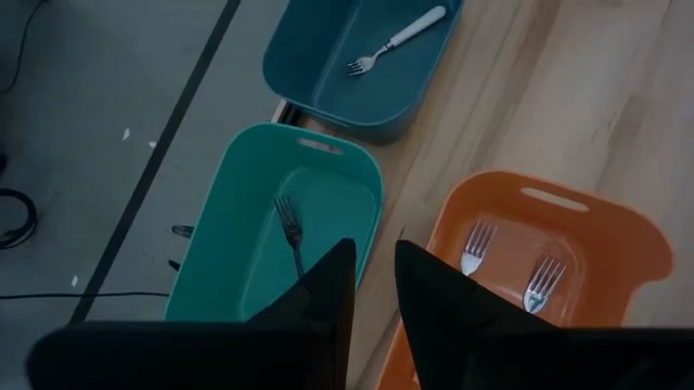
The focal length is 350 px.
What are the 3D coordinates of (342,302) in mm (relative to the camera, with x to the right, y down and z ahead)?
(-1, 20, 68)

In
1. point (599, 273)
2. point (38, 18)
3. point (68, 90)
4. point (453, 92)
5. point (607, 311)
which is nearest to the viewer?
point (607, 311)

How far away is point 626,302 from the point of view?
31.4 cm

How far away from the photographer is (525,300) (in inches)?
15.65

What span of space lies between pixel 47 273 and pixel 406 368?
193.8 centimetres

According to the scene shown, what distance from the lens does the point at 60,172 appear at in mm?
1726

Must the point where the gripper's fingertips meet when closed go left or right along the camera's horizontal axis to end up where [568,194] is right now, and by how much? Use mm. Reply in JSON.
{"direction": "right", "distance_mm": 185}

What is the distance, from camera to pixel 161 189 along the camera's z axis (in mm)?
1565

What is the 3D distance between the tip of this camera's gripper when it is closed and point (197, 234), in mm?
326

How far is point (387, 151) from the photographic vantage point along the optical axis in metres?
0.473

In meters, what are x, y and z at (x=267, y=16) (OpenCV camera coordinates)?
(-0.378, -0.838, 1.604)

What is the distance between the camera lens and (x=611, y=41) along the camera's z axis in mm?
429

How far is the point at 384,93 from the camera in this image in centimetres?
48.6

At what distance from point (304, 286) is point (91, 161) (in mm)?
2056

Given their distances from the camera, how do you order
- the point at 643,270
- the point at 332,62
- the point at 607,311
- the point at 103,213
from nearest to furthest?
the point at 643,270, the point at 607,311, the point at 332,62, the point at 103,213

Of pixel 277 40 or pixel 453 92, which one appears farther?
pixel 453 92

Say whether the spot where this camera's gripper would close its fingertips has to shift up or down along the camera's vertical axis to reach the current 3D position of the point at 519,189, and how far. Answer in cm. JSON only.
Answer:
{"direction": "up", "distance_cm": 2.9}

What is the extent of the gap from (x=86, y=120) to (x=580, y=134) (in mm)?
2119

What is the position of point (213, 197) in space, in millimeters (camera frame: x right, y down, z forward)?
(-151, -1, 389)

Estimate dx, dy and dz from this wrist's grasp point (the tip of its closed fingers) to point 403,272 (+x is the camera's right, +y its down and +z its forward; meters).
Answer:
(0.004, 0.000, -0.016)

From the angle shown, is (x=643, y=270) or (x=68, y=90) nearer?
(x=643, y=270)

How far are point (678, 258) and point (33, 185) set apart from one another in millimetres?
2386

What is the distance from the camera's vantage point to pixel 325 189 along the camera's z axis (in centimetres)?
47.8

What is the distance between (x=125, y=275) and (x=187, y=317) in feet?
4.611

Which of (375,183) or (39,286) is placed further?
(39,286)

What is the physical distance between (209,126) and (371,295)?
1.375 meters

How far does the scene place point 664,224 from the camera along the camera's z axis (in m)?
0.381
